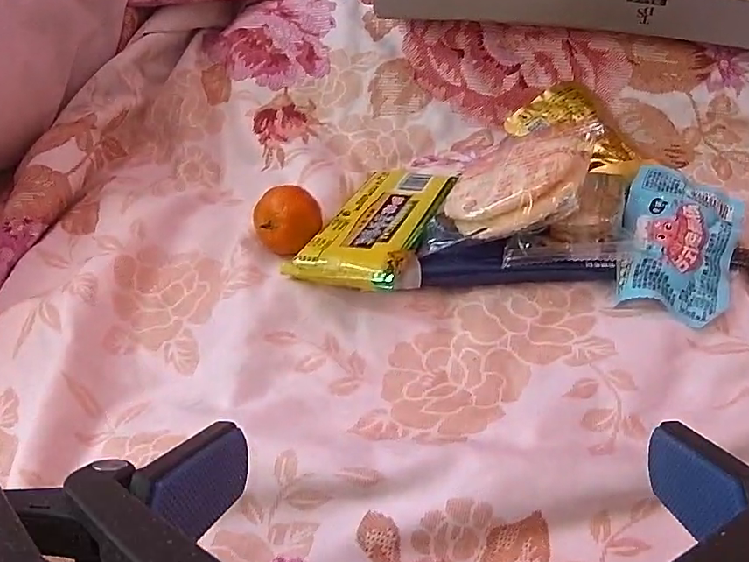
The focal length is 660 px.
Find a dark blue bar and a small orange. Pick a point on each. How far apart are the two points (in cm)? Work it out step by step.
Dark blue bar: at (511, 271), depth ≈ 31.8 cm
Small orange: at (287, 219), depth ≈ 31.7 cm
Gap in the image plane ≈ 11.3 cm
Depth gap = 31.8 - 31.7 = 0.1 cm
Total distance = sqrt(gap in the image plane^2 + depth gap^2) = sqrt(11.3^2 + 0.1^2) = 11.3 cm
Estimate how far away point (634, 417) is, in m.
0.260
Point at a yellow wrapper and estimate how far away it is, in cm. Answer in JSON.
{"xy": [375, 233], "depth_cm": 31.6}
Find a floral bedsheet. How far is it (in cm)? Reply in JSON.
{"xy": [441, 368], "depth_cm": 29.0}
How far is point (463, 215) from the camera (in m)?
0.312
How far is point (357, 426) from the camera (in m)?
0.258
